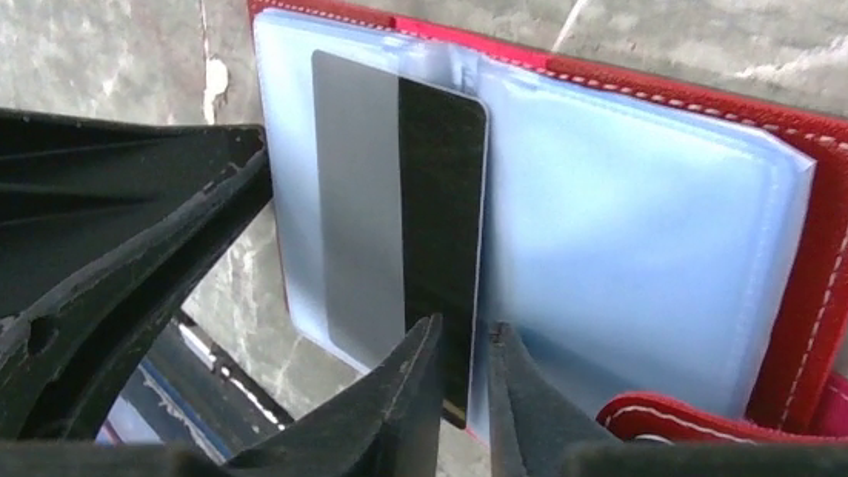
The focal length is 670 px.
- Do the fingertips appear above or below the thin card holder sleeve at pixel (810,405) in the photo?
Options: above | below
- above
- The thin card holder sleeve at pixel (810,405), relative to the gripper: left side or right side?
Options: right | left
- right
